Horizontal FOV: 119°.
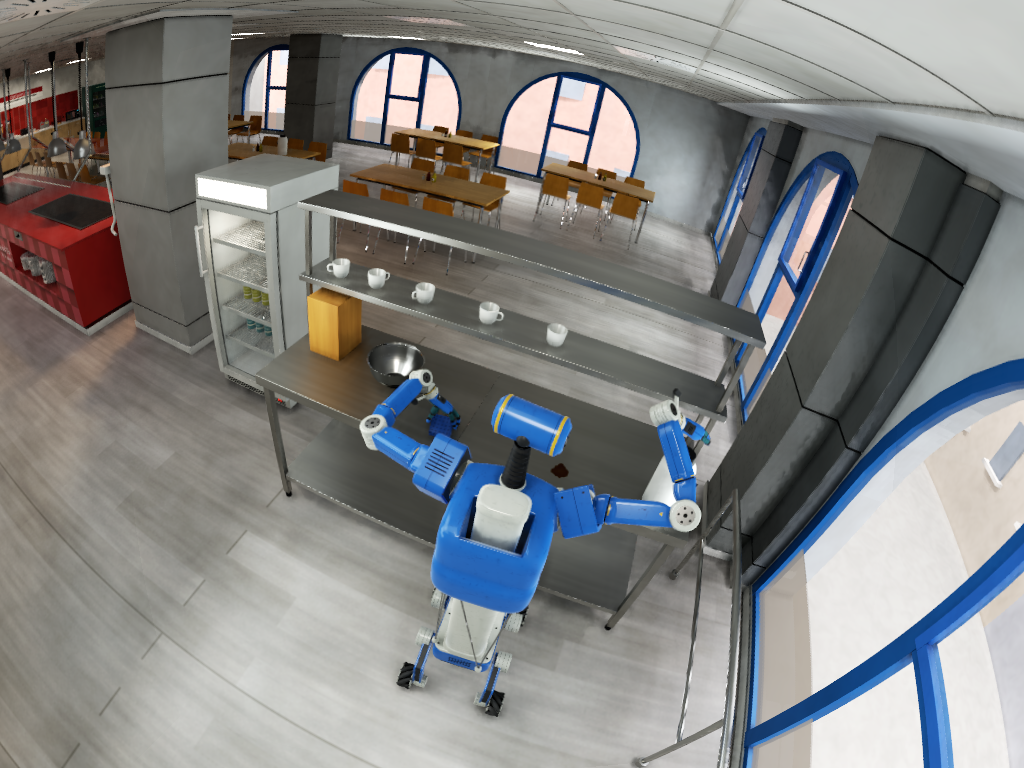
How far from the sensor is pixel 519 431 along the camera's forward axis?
130.0 centimetres

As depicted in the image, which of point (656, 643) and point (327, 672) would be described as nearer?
point (327, 672)

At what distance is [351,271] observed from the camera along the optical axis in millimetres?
2232

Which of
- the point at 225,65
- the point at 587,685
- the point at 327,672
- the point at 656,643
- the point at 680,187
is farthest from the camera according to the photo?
the point at 680,187

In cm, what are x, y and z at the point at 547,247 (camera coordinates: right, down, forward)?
(14.2, -54.4, 190.5)

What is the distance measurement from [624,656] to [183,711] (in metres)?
2.143

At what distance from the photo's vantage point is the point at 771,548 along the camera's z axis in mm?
2346

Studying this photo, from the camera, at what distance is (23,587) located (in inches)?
61.48

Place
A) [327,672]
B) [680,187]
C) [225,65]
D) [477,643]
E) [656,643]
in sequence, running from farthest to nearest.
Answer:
[680,187], [225,65], [656,643], [327,672], [477,643]

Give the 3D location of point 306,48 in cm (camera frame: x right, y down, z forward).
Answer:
(-366.5, -598.3, 680.3)

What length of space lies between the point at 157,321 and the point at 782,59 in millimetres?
4459

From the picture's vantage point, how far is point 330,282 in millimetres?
2115

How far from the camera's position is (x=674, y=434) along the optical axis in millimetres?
1412

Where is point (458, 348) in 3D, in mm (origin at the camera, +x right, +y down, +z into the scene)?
(-449, -298, 4095)

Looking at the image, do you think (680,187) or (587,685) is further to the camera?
(680,187)

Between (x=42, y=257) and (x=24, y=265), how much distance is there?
933mm

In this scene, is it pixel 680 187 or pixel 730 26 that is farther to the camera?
pixel 680 187

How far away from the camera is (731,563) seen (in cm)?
272.9

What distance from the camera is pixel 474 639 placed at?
5.391 ft

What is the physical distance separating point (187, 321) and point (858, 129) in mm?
4700

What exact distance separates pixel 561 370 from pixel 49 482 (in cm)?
400.0

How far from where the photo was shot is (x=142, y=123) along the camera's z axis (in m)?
2.335

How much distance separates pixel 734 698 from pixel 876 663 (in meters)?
0.547
